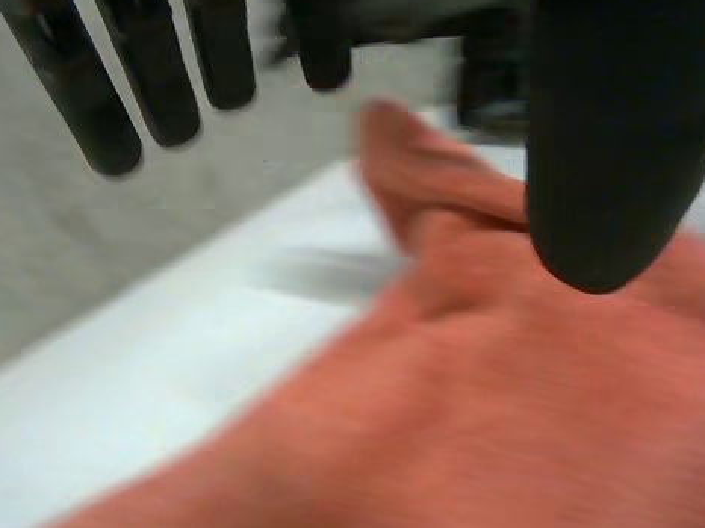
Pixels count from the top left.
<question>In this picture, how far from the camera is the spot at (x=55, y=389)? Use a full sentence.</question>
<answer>Along the camera's viewing axis, the spot at (x=55, y=389) is 0.513 m out.</answer>
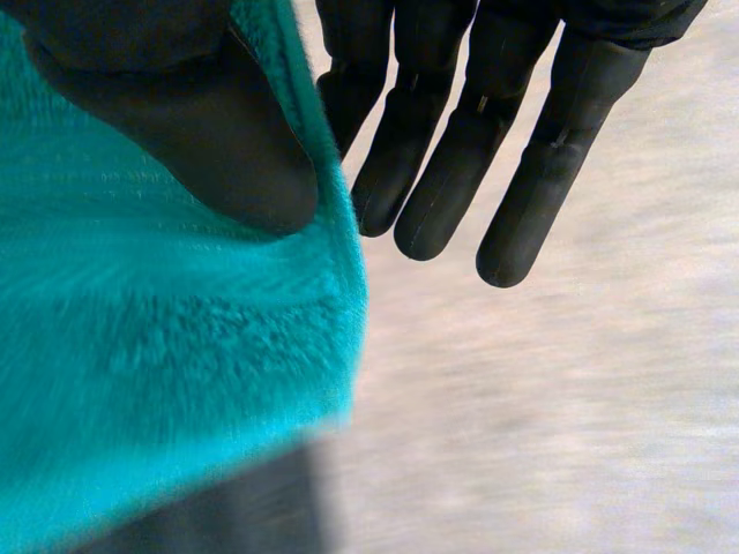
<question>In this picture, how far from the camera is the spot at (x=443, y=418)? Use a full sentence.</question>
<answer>Along the camera's viewing axis, the spot at (x=443, y=418) is 0.633 m out.</answer>
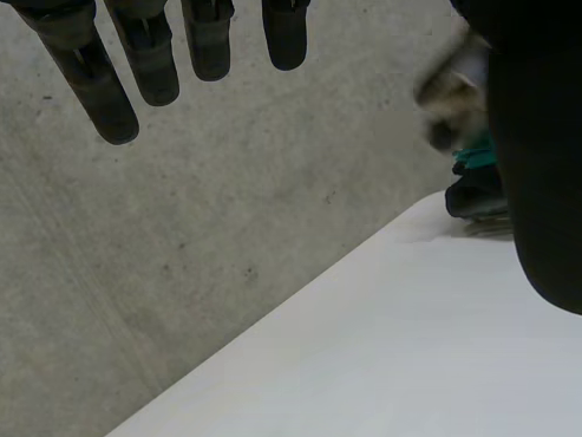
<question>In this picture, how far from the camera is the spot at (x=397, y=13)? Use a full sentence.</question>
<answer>Along the camera's viewing axis, the spot at (x=397, y=13) is 0.967 m out.</answer>
